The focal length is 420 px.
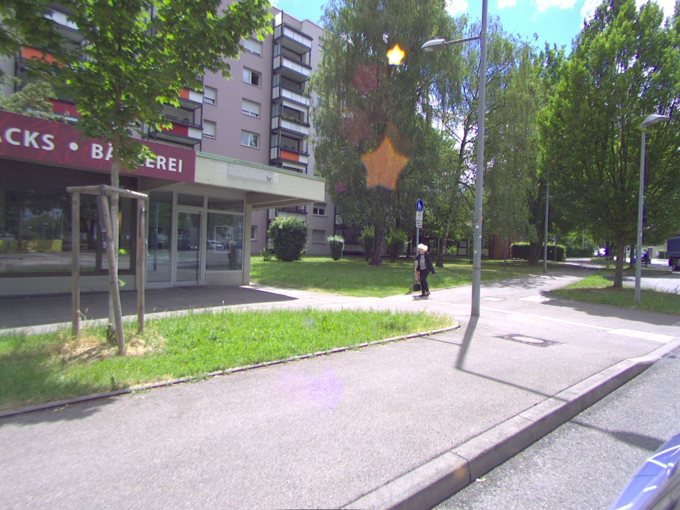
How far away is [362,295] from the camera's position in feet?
41.8

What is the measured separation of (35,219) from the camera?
16467mm

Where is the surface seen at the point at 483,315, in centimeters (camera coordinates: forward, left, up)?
(893, -296, -121)

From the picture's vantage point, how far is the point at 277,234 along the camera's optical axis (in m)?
27.4

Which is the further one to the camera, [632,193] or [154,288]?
[632,193]

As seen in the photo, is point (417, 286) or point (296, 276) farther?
point (296, 276)

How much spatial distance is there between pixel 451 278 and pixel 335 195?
9.95 m

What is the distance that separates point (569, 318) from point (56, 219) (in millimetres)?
18597

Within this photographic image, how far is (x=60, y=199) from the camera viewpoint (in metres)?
16.9

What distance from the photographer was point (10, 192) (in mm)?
14894

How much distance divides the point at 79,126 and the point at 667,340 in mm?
9365

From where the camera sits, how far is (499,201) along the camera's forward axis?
78.3 feet

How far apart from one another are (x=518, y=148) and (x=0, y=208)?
24.5 meters

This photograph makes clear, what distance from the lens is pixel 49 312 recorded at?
7968 mm

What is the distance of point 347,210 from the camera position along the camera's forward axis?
25.7 m

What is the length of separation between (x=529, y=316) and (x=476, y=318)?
4.54ft

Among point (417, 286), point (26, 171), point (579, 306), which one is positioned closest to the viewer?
point (26, 171)

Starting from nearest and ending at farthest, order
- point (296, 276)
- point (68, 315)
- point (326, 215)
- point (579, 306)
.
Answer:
point (68, 315)
point (579, 306)
point (296, 276)
point (326, 215)

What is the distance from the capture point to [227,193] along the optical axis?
44.8 ft

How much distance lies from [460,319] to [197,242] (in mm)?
8495

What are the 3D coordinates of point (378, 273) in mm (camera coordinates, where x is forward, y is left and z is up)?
(19249, -1753, -798)

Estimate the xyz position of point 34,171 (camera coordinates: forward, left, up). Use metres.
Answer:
(9.72, 7.27, 1.90)

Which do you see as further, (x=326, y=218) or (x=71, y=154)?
(x=326, y=218)
